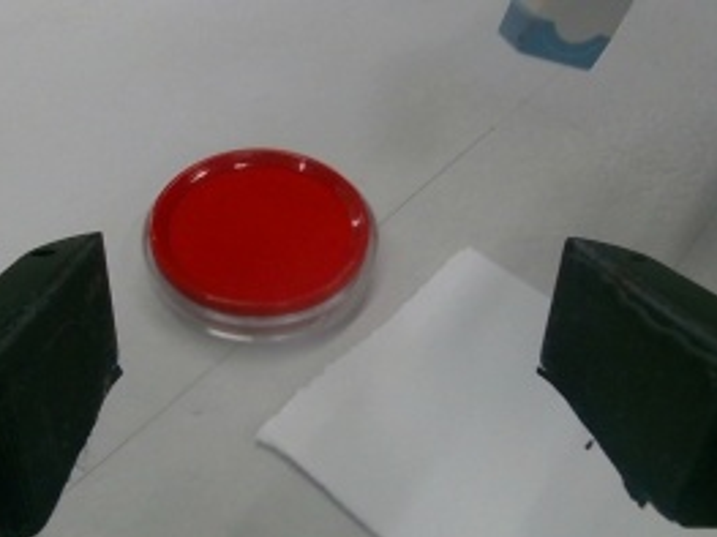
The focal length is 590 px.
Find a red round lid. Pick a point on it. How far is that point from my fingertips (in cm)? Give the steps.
Where the fingertips would meet: at (318, 301), depth ≈ 10.8 cm
Red round lid: at (260, 224), depth ≈ 20.7 cm
Forward = object depth - fingertip depth = 20.7 - 10.8 = 9.9 cm
Right of the fingertips ≈ -1.6 cm
Down from the fingertips ≈ -3.1 cm
Total distance = √(forward² + right² + down²) = √(9.9² + (-1.6)² + (-3.1)²) = 10.5 cm
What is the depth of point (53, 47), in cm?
28.6
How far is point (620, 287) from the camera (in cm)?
7.4
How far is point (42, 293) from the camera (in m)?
0.079
